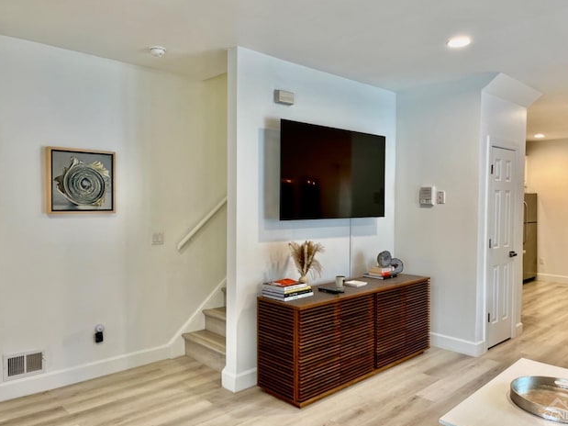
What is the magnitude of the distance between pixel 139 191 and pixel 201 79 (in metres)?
1.22

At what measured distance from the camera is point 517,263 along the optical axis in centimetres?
465

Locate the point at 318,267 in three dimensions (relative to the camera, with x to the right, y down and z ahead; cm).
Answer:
(31, 48, 377)

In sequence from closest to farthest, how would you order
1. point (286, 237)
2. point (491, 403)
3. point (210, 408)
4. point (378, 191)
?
1. point (491, 403)
2. point (210, 408)
3. point (286, 237)
4. point (378, 191)

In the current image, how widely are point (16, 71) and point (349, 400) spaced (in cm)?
337

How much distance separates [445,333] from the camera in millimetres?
4219

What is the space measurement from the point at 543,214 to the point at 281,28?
688 cm

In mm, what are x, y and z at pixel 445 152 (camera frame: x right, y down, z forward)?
(1578, -587, 4188)

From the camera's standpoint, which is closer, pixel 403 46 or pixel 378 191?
pixel 403 46

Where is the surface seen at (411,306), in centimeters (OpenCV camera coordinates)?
(116, 85, 392)

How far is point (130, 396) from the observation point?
123 inches

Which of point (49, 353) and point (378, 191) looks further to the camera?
point (378, 191)

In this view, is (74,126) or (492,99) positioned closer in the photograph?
(74,126)

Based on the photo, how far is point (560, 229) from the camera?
7.53 metres

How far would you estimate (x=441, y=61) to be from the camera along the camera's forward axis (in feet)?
11.6

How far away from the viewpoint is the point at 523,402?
1.81m

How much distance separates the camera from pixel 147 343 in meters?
3.79

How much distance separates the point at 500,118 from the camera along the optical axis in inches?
167

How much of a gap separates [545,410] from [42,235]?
3.27m

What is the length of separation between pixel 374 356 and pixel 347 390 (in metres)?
0.44

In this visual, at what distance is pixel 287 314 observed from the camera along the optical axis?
3.02 meters

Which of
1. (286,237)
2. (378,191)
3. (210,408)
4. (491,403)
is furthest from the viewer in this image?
(378,191)

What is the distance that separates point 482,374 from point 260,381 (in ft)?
6.11
